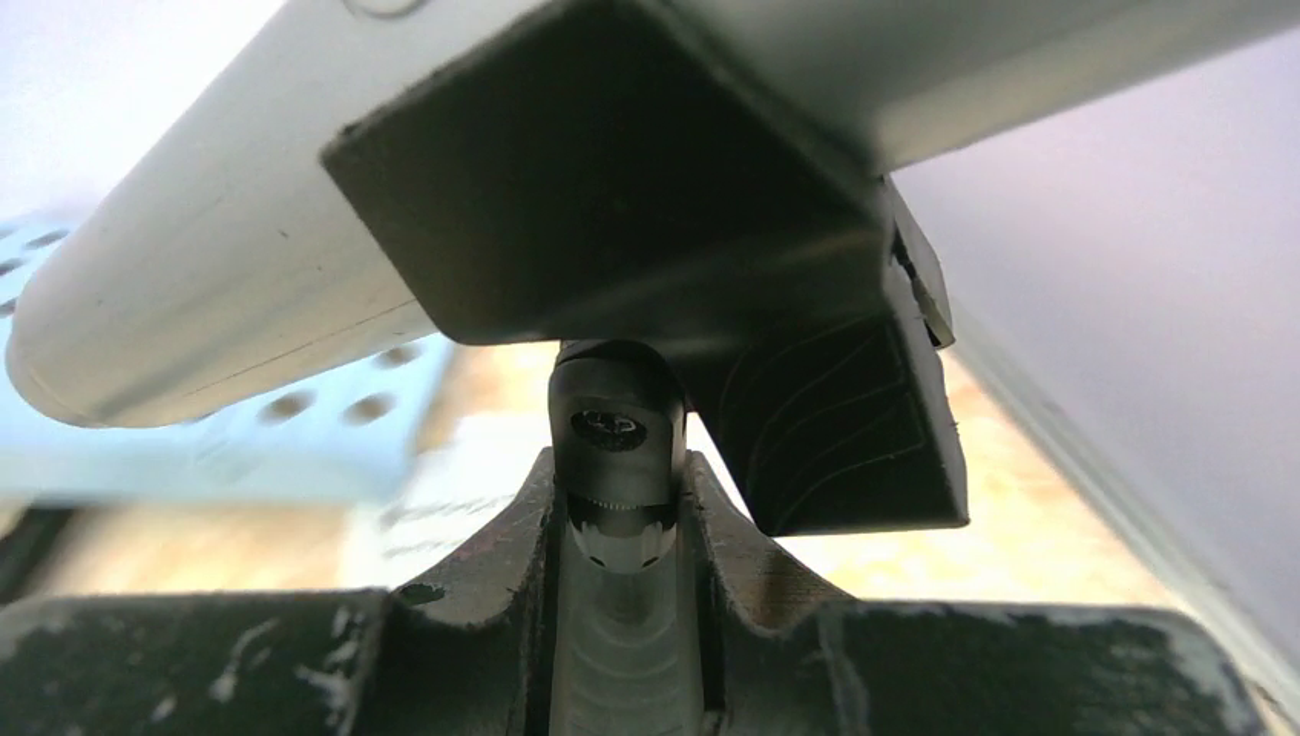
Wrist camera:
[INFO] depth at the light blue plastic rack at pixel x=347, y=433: 31 cm
